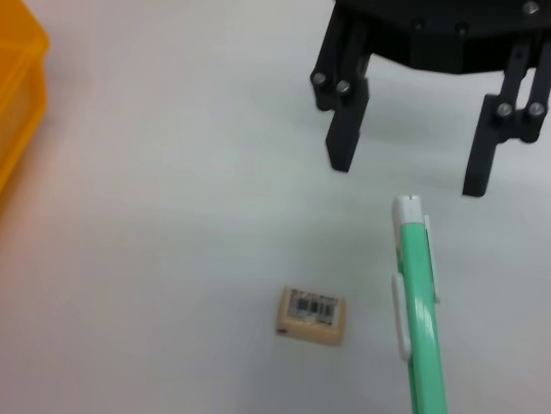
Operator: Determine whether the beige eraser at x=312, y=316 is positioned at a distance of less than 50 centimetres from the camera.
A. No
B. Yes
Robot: B.
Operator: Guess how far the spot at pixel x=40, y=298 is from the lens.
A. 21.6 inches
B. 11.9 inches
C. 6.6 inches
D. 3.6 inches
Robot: B.
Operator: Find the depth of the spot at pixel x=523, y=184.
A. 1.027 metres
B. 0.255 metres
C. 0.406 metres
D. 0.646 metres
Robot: C.
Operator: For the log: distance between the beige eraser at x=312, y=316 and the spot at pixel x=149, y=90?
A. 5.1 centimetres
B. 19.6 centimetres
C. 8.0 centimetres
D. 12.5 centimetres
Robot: B.
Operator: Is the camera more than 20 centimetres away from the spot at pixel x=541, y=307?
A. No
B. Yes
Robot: B.
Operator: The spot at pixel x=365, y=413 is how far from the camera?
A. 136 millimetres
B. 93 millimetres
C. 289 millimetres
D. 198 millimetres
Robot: C.
